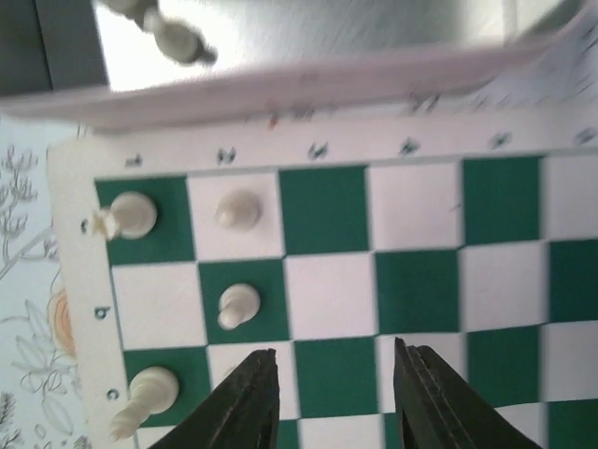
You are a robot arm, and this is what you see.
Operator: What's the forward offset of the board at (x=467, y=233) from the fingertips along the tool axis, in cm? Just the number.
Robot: 8.1
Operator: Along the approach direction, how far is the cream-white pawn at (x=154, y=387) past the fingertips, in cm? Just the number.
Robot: 4.8
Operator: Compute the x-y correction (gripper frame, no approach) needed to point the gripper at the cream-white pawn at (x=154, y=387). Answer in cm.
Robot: left by 7.9, down by 6.0
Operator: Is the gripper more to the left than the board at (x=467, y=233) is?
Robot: yes
